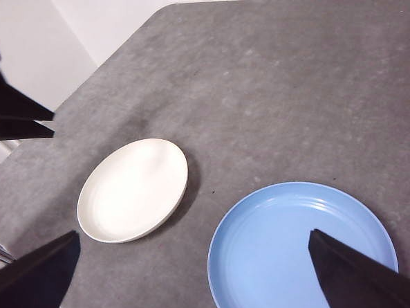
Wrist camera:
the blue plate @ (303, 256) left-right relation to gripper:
right
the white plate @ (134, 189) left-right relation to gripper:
left
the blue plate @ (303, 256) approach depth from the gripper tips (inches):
7.7
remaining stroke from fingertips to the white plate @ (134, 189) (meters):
0.374
